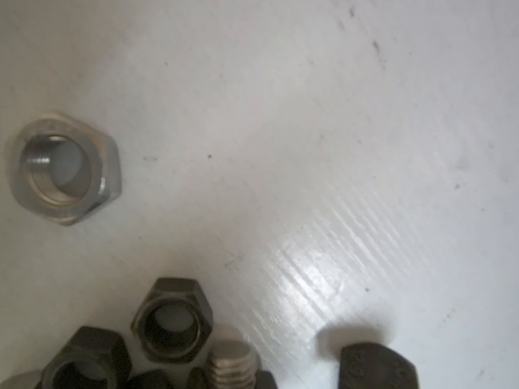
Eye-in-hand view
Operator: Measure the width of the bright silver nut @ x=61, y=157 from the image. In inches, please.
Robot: Roughly 1.1in
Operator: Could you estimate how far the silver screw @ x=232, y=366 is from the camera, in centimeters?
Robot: Roughly 7.4cm
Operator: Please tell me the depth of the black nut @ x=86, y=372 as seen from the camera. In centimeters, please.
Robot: Roughly 8.5cm
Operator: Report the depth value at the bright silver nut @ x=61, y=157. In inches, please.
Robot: Roughly 2.9in
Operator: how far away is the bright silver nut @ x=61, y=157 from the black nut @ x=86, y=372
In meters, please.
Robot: Roughly 0.058m
